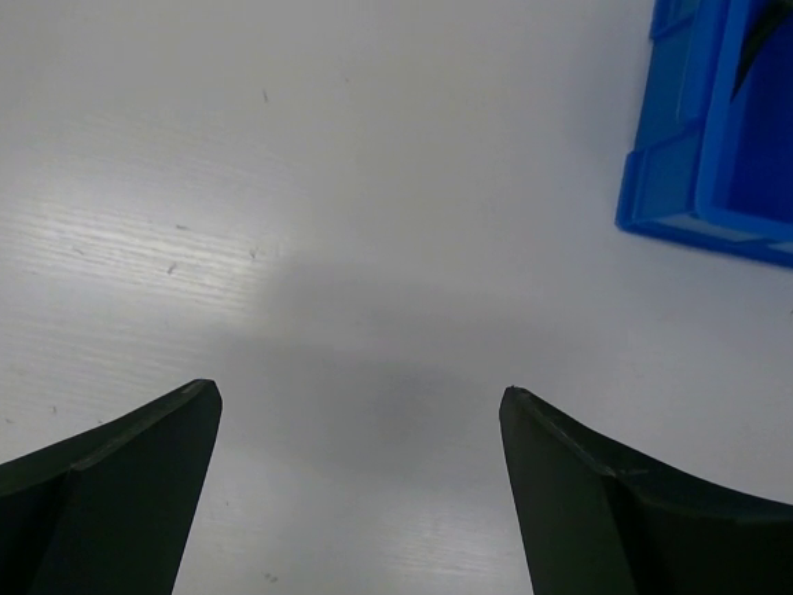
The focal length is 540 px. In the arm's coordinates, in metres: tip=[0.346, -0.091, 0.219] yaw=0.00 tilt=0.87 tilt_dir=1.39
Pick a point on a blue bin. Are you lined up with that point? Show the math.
Blue bin: at (745, 150)
Spot straight below the gripper: (302, 349)
Error right in the image ≈ 0.317 m
Error up in the image ≈ 0.146 m
Image right, in the arm's axes = (cos(yaw), sin(yaw)) = (cos(0.00), sin(0.00)) = (1.000, 0.000)
Image up, in the arm's axes = (-sin(yaw), cos(yaw)) = (0.000, 1.000)
Move = error right × image right + error up × image up = 0.317 × (1.000, 0.000) + 0.146 × (0.000, 1.000) = (0.317, 0.146) m
New position = tip + move = (0.346, -0.091) + (0.317, 0.146) = (0.663, 0.055) m
Distance to move = √(0.317² + 0.146²) = 0.349 m
Lined up (within 0.02 m)? 0.349 ≥ 0.02, so no
